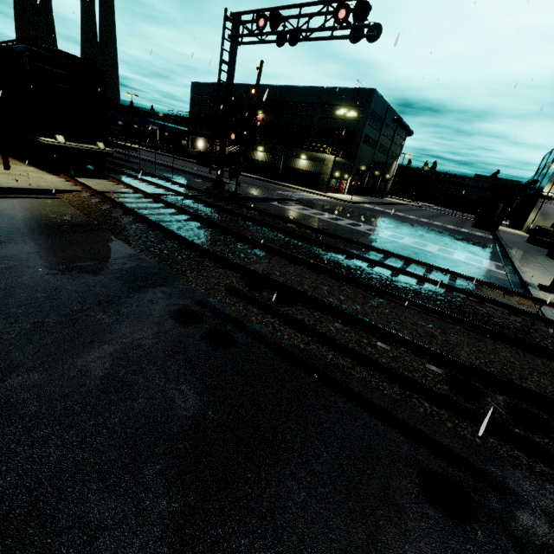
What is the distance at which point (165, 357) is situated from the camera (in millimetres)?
3807

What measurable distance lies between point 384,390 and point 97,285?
5277 mm

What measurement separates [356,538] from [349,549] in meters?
0.11

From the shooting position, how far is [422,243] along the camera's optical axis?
1683cm

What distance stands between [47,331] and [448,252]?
1779 centimetres

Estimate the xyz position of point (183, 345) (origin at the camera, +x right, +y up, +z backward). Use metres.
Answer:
(-1.39, -1.02, -4.10)

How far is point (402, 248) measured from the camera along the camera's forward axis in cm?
1413

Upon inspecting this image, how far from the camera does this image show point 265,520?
230 cm

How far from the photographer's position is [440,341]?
17.7ft

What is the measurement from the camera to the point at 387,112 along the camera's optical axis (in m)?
46.4

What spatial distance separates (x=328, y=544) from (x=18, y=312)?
487cm

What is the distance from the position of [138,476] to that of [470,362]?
5249 millimetres

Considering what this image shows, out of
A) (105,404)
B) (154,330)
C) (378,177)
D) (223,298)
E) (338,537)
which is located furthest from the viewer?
(378,177)

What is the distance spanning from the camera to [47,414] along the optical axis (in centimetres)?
277

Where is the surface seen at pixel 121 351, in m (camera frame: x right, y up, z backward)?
(-2.11, -1.01, -3.77)

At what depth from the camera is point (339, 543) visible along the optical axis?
2262mm

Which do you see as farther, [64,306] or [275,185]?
[275,185]

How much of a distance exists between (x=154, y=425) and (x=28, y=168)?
16.1 m

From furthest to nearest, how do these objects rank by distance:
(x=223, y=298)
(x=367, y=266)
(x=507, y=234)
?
(x=507, y=234) → (x=367, y=266) → (x=223, y=298)

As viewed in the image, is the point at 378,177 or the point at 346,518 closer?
the point at 346,518

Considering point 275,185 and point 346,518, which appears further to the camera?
point 275,185

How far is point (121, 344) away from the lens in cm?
387

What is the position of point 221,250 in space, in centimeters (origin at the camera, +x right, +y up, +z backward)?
(-163, 77, -806)
